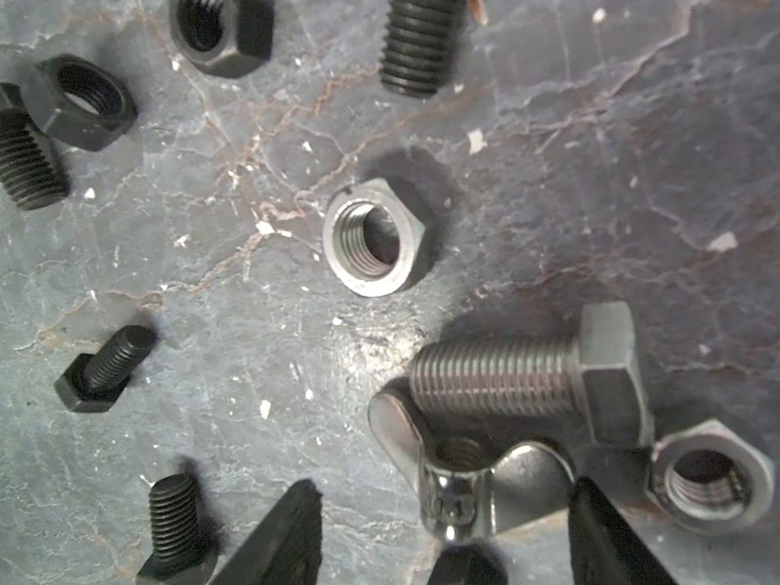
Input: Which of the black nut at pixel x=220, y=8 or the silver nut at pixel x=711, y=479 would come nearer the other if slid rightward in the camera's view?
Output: the black nut
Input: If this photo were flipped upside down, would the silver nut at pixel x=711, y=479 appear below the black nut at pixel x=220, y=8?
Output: no
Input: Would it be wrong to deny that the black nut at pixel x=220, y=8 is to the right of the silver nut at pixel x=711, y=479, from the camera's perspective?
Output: no
